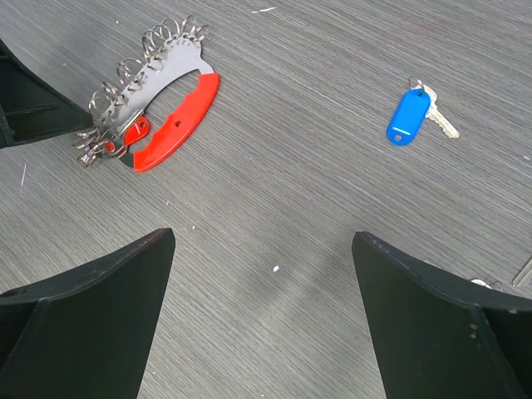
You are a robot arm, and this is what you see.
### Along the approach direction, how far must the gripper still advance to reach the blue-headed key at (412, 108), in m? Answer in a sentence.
The gripper's remaining advance to be level with the blue-headed key at (412, 108) is 0.140m.

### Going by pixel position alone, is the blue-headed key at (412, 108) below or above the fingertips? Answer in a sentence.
In the photo, the blue-headed key at (412, 108) is above the fingertips.

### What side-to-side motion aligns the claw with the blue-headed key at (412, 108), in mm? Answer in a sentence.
The lateral shift required before the jaws line up with the blue-headed key at (412, 108) is 118mm to the right.

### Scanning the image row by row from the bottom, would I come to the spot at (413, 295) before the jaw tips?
Yes.

